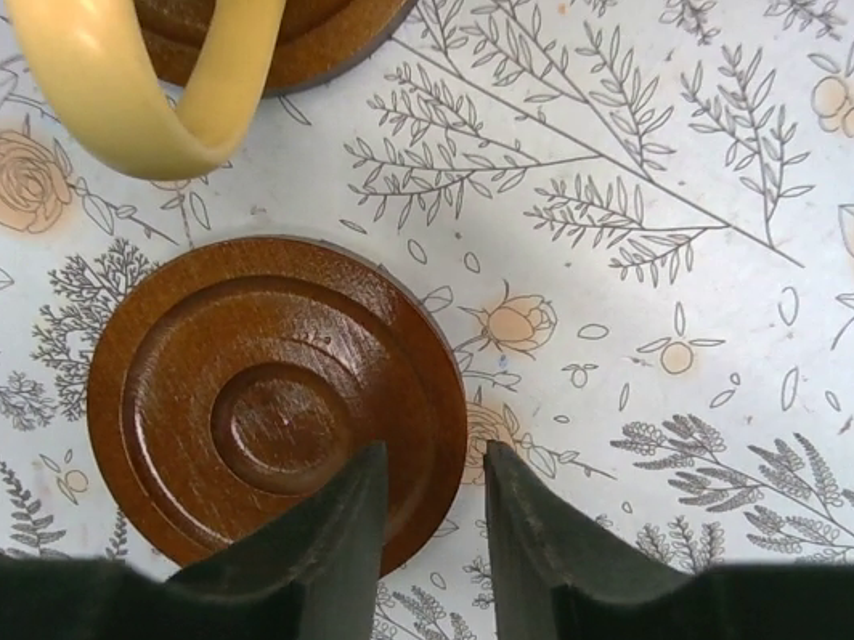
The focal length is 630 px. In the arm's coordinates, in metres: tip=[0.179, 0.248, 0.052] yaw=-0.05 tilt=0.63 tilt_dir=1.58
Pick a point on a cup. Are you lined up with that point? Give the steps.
Cup: pixel (77, 31)
Where the gripper would land if lowered straight down: (441, 417)
Error right in the picture: about -0.035 m
Error up in the picture: about 0.075 m
Picture right, in the arm's axes = (cos(yaw), sin(yaw)) = (cos(-0.05), sin(-0.05)) = (0.999, -0.050)
Picture up, in the arm's axes = (-sin(yaw), cos(yaw)) = (0.050, 0.999)
Move = error right * picture right + error up * picture up = -0.035 * (0.999, -0.050) + 0.075 * (0.050, 0.999) = (-0.031, 0.077) m
New position = tip + move = (0.179, 0.248) + (-0.031, 0.077) = (0.148, 0.325) m
Distance to move = sqrt((-0.031)^2 + 0.077^2) = 0.083 m
Lined up (within 0.02 m)? 0.083 >= 0.02, so no
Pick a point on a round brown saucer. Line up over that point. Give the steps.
Round brown saucer: pixel (264, 356)
Where the gripper would land if lowered straight down: (441, 417)
Error right in the picture: about -0.049 m
Error up in the picture: about 0.018 m
Picture right, in the arm's axes = (cos(yaw), sin(yaw)) = (cos(-0.05), sin(-0.05)) = (0.999, -0.050)
Picture up, in the arm's axes = (-sin(yaw), cos(yaw)) = (0.050, 0.999)
Move = error right * picture right + error up * picture up = -0.049 * (0.999, -0.050) + 0.018 * (0.050, 0.999) = (-0.048, 0.020) m
New position = tip + move = (0.179, 0.248) + (-0.048, 0.020) = (0.131, 0.268) m
Distance to move = sqrt((-0.048)^2 + 0.020^2) = 0.052 m
Lined up already (within 0.02 m)? 0.052 >= 0.02, so no
